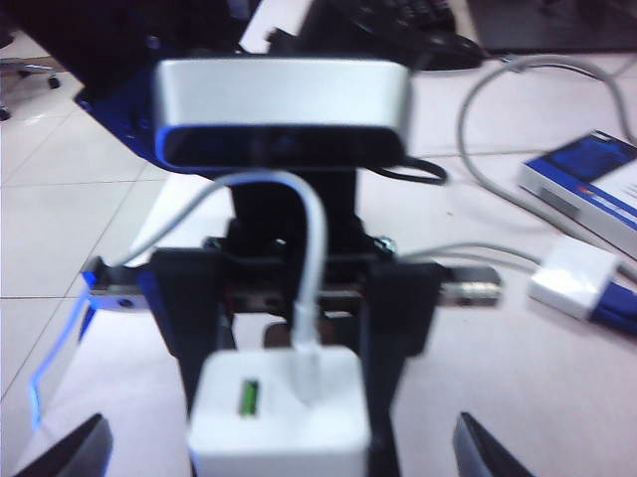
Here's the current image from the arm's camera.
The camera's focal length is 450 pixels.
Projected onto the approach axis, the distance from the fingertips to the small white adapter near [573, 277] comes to 19.4 cm.
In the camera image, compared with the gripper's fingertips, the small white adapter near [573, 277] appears higher.
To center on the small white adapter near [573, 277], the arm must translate right.
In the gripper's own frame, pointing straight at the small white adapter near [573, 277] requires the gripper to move down.
